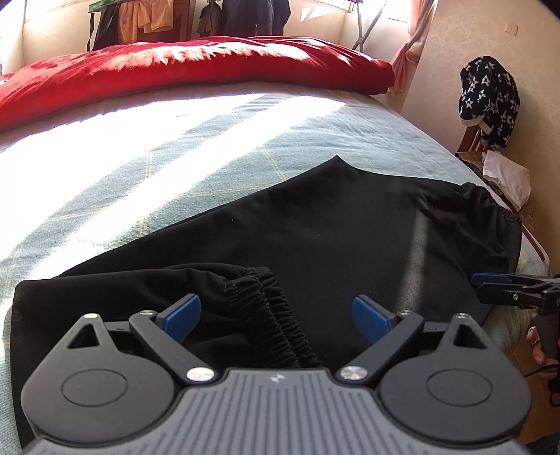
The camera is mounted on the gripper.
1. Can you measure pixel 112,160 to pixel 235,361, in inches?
Looks like 12.5in.
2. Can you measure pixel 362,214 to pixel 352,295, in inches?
Looks like 4.3in.
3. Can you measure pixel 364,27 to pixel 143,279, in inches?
Looks like 107.3in.
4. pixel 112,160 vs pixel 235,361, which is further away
The farther one is pixel 112,160.
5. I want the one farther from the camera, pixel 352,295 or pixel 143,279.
Pixel 352,295 is more distant.
